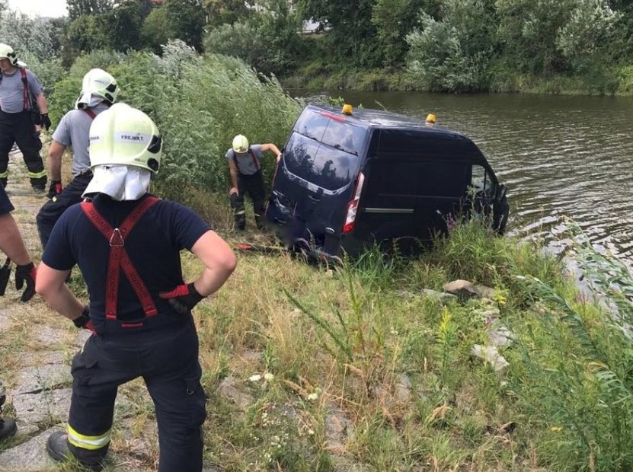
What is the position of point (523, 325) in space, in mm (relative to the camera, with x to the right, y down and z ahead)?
(1840, 794, 4965)

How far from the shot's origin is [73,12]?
7041 centimetres

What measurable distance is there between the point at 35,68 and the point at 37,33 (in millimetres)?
28224

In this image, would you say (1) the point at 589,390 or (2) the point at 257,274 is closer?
(1) the point at 589,390

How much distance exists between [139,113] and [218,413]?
1.87 m

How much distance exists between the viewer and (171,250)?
2.25 metres

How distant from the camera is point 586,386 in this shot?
3615mm

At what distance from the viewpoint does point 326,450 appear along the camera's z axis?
308cm

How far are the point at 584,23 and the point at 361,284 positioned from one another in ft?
94.3

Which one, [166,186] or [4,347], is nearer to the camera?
[4,347]

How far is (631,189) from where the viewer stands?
470 inches

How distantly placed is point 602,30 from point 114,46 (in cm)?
4217

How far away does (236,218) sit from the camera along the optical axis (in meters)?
7.81

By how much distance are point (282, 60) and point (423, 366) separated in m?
43.6

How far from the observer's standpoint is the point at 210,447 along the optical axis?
3.04 m

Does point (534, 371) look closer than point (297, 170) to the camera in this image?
Yes

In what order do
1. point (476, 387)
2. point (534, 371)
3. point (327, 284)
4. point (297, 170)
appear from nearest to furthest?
point (534, 371) → point (476, 387) → point (327, 284) → point (297, 170)

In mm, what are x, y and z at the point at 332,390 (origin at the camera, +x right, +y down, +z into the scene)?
(105, 1006, 3678)

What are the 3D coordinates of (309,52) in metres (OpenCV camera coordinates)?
(-0.57, -15.29, 46.25)

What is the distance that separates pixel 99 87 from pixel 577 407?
13.4 feet

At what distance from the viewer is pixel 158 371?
2327 millimetres

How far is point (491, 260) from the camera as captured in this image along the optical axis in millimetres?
6623

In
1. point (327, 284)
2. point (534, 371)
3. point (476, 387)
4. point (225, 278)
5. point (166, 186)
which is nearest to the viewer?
point (225, 278)
